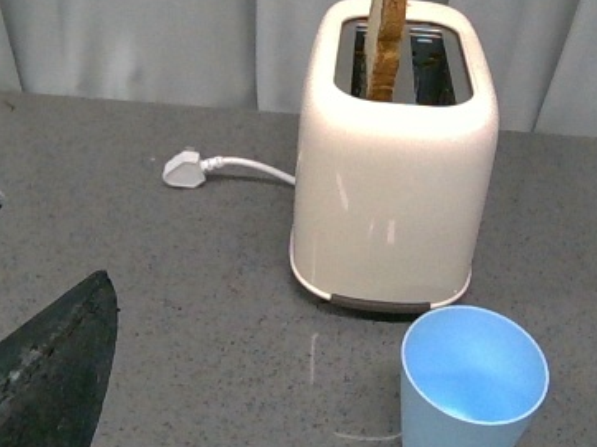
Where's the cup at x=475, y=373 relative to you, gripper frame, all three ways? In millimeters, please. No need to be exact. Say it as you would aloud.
Right by seventy-nine millimetres, down by two hundred twenty-eight millimetres and forward by one hundred ninety-nine millimetres.
